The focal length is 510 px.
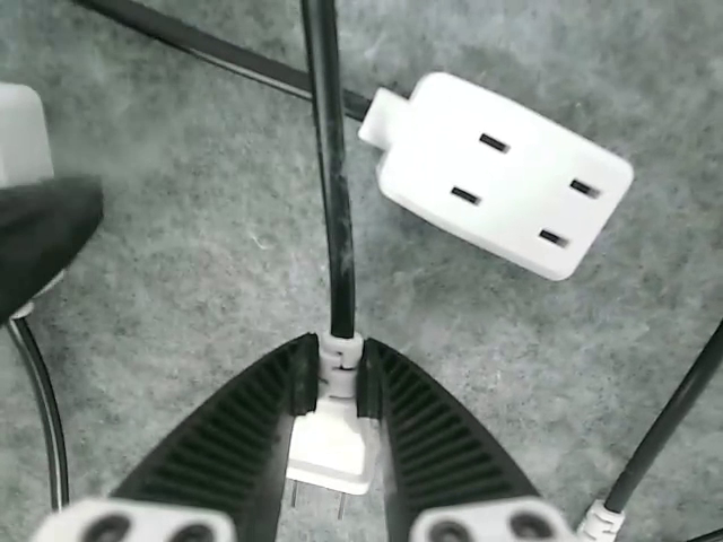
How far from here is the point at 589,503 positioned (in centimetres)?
17.1

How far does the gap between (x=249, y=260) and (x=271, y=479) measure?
0.226 feet

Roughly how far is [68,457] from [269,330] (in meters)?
0.084

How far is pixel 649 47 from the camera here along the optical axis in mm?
125

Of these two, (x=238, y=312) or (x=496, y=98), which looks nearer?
(x=496, y=98)

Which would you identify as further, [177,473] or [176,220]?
[176,220]

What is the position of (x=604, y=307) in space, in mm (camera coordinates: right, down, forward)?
(71, 12, 147)

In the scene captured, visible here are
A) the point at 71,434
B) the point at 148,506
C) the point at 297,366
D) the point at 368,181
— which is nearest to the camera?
the point at 148,506

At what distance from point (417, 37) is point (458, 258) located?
0.058 m

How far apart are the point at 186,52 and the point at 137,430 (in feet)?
0.380

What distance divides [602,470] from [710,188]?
0.093 m

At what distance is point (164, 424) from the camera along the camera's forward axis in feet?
0.539

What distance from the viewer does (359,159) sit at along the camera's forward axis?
13.5 cm

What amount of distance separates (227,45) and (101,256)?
69 millimetres

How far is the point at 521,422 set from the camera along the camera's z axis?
0.527 ft

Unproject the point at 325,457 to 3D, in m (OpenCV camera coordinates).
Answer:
(-0.008, 0.049, 0.131)

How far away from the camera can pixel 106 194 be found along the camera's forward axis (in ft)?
0.461

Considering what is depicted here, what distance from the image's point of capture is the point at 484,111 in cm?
11.5

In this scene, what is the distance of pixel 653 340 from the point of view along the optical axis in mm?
150

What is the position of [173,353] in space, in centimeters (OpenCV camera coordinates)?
(-5.5, 2.7, 15.6)

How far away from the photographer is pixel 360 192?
13.8 cm

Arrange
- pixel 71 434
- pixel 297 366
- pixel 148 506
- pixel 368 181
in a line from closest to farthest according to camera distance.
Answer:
pixel 148 506 → pixel 297 366 → pixel 368 181 → pixel 71 434

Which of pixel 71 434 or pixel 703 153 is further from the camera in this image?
pixel 71 434
